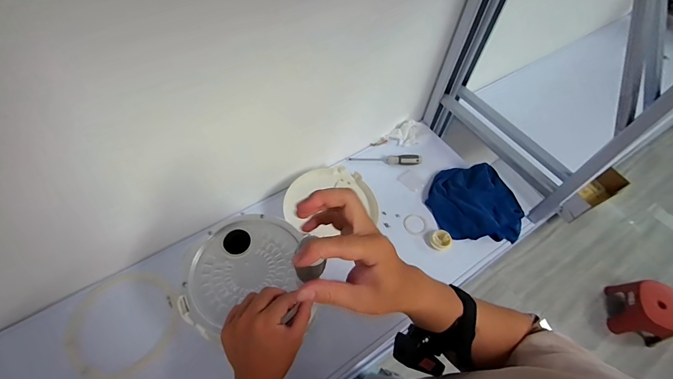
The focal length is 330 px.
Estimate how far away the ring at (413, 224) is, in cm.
77.9
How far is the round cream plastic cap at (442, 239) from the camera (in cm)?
74.6
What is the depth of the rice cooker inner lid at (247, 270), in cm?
49.8
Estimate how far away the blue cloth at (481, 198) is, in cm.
79.1
